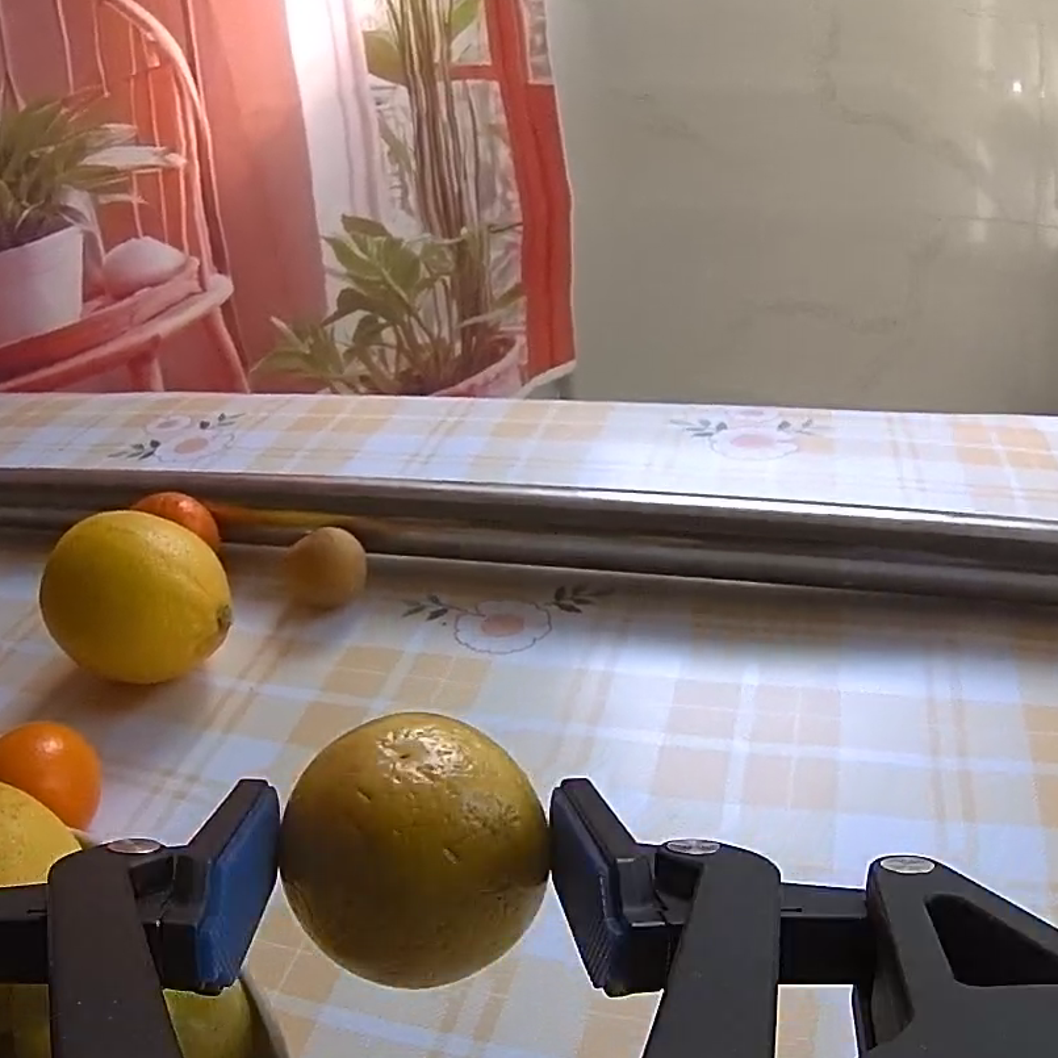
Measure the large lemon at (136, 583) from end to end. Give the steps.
True size ~ 5.3 cm
Edge pixels: (136, 511), (136, 684)
Size in the image = 684 - 511 = 173 px
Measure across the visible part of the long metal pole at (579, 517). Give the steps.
True size ~ 2.7 cm
Edge pixels: (576, 568), (582, 487)
Size in the image = sqrt((582 - 576)**2 + (568 - 487)**2) = 81 px
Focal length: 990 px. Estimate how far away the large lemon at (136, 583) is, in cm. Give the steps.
Distance from the camera = focal length * true size / size in the image = 990 * 5.3 / 173 = 30.3 cm
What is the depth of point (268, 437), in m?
0.475
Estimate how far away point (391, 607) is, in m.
0.333
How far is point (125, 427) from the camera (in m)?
0.515
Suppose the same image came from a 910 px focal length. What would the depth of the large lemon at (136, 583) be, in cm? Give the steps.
Distance from the camera = focal length * true size / size in the image = 910 * 5.3 / 173 = 27.9 cm
